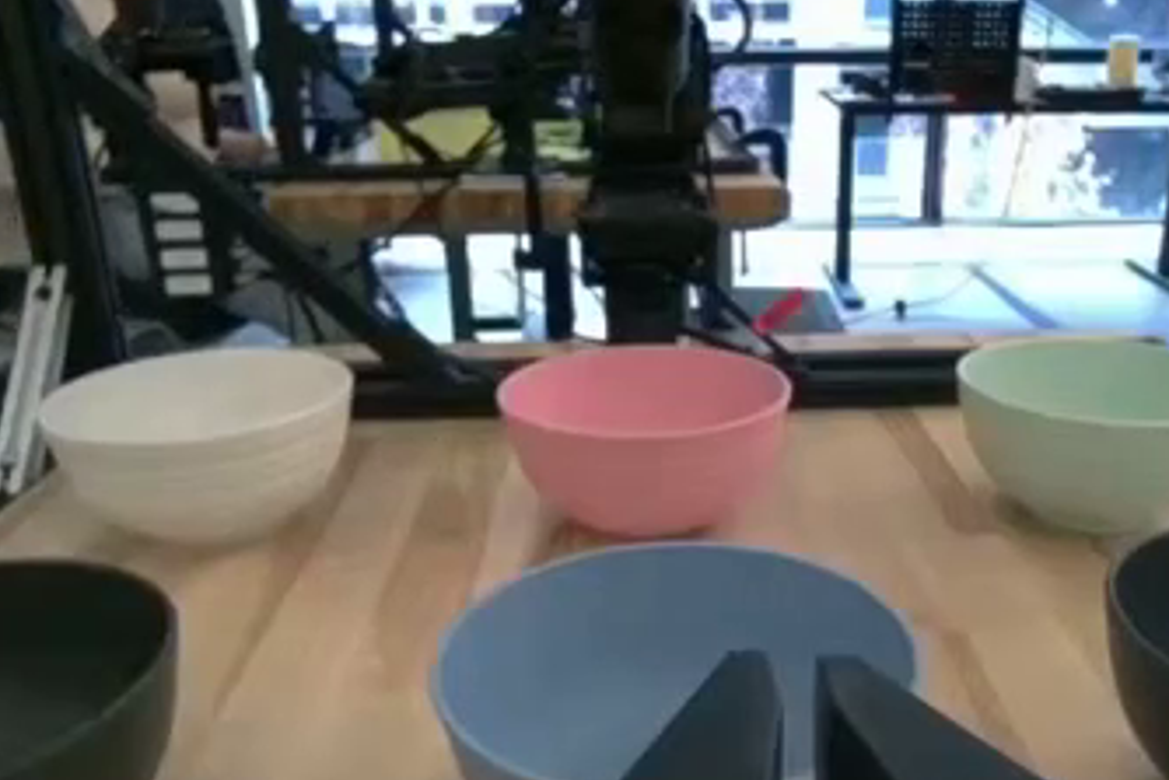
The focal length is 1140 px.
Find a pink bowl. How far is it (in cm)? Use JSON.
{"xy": [691, 435], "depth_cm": 52.8}
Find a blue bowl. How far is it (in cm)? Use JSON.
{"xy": [582, 652], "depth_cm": 39.5}
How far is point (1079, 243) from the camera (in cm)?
467.0
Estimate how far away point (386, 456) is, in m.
0.69
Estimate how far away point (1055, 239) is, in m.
4.68
